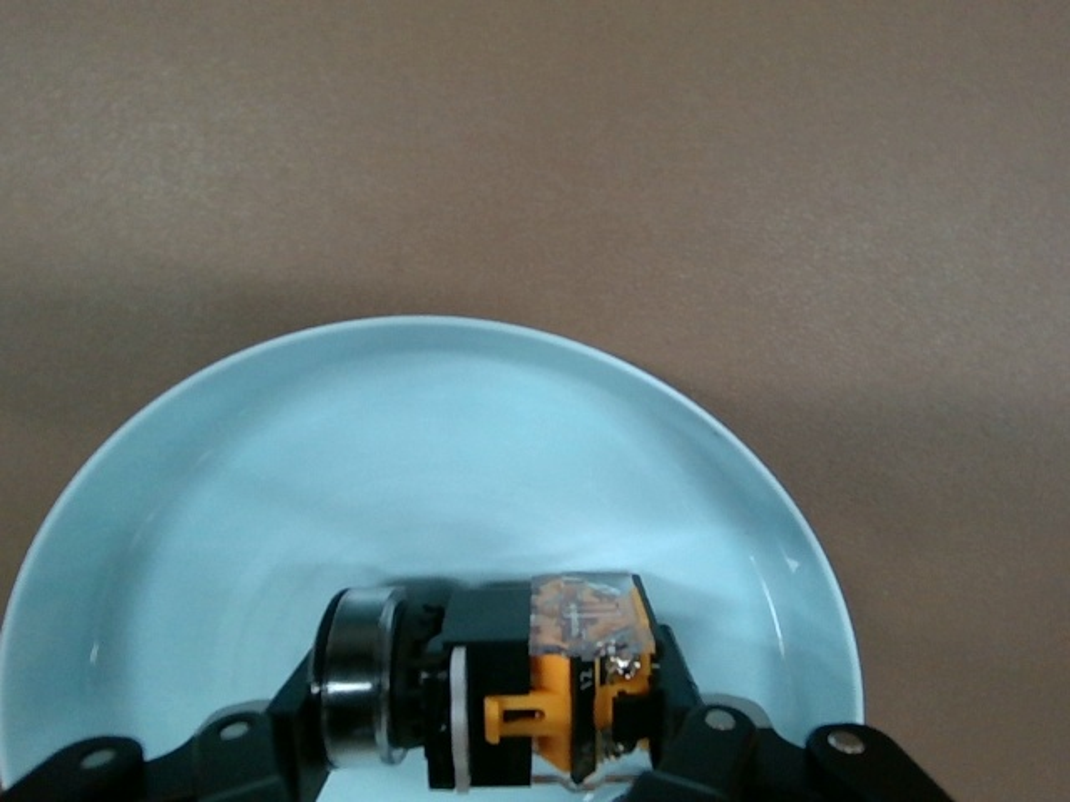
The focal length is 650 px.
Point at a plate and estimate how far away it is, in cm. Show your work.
Pixel: (361, 451)
Edge pixels: (27, 557), (803, 519)
Apparent span = √((803 - 27)² + (557 - 519)²) = 777 px
Real span ≈ 16.1 cm
Distance from the camera = focal length × real span / apparent span = 650 × 16.1 / 777 = 13.5 cm
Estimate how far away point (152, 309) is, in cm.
14.6
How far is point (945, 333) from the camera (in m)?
0.147
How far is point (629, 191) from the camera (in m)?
0.143
